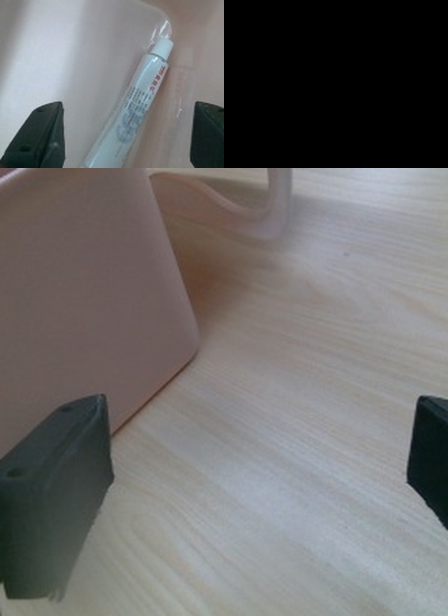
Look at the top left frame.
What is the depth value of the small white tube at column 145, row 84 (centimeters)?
22.6 cm from the camera.
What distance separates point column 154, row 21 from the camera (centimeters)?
Close to 25.2 cm.
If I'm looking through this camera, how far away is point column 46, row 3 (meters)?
Estimated at 0.231 m.
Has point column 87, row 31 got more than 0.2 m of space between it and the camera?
yes
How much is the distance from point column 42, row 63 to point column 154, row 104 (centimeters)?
I get 9.7 cm.
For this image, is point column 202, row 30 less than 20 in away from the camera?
yes
